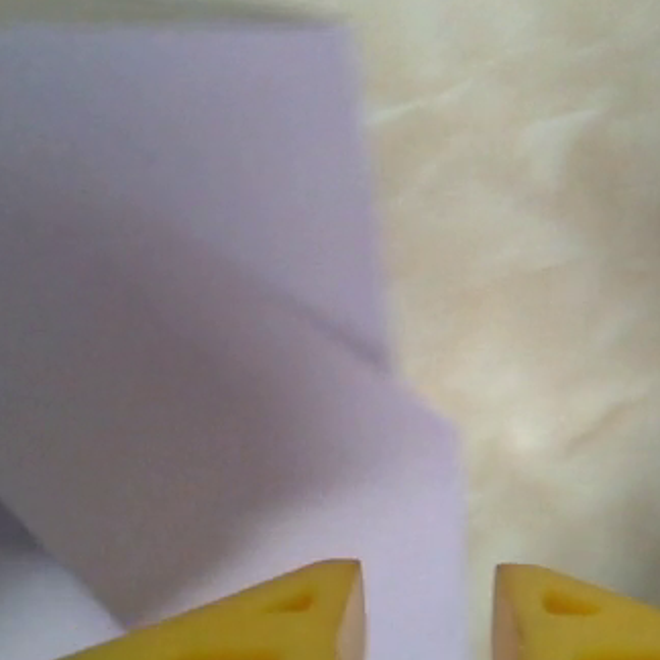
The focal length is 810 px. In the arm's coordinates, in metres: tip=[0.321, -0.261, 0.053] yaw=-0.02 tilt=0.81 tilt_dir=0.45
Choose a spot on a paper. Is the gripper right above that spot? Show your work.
Paper: pixel (94, 241)
Where the gripper would land: (260, 515)
Gap right in the image ≈ -0.023 m
Gap up in the image ≈ 0.042 m
Image right, in the arm's axes = (cos(yaw), sin(yaw)) = (cos(-0.02), sin(-0.02)) = (1.000, -0.020)
Image up, in the arm's axes = (-sin(yaw), cos(yaw)) = (0.020, 1.000)
Move = gap right × image right + gap up × image up = -0.023 × (1.000, -0.020) + 0.042 × (0.020, 1.000) = (-0.022, 0.042) m
New position = tip + move = (0.321, -0.261) + (-0.022, 0.042) = (0.299, -0.219) m
Distance to move = √((-0.022)² + 0.042²) = 0.047 m
Lined up (within 0.02 m)? 0.047 ≥ 0.02, so no
